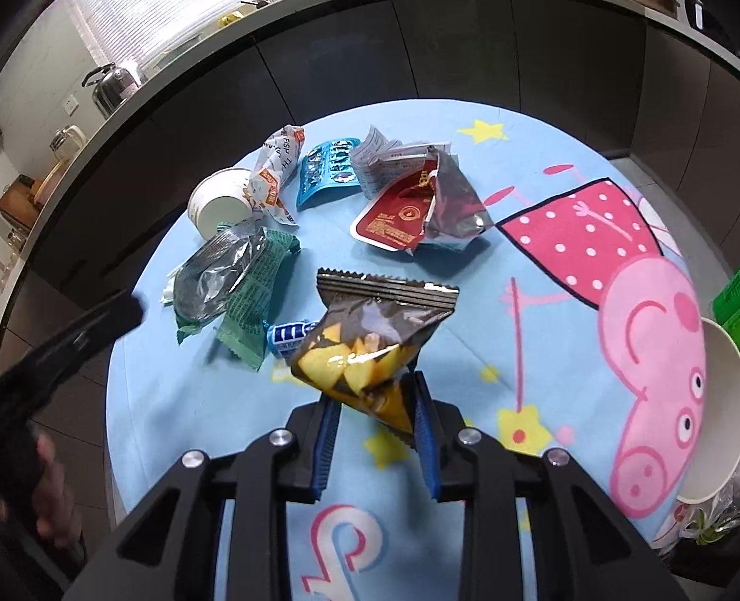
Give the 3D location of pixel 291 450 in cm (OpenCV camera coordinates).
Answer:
(-2.2, 4.2, 7.3)

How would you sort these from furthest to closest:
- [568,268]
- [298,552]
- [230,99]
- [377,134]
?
[230,99] > [377,134] > [568,268] > [298,552]

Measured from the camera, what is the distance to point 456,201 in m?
0.15

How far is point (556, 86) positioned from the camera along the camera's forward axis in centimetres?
63.0

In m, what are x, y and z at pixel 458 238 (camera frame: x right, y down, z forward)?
(0.049, -0.034, 0.156)

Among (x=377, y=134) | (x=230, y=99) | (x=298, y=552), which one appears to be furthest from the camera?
(x=230, y=99)

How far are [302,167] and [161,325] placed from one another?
0.708 feet

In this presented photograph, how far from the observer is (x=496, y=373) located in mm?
137

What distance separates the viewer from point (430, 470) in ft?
0.22

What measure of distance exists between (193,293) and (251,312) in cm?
4.1

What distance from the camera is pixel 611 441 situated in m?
0.10

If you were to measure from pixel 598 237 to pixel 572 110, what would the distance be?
1.01m

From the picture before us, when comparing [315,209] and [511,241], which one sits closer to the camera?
[511,241]

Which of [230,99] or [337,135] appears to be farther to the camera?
[230,99]

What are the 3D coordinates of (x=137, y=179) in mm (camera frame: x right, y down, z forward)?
(-709, -370, 634)

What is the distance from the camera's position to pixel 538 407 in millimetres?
121

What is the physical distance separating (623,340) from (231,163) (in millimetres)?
902

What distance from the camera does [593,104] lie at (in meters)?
0.67

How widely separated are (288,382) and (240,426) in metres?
0.04

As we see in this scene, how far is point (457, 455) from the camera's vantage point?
7.0 centimetres

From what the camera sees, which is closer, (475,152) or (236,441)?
(236,441)

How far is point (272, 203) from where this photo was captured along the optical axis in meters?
0.23

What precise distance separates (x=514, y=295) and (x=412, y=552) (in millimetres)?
148
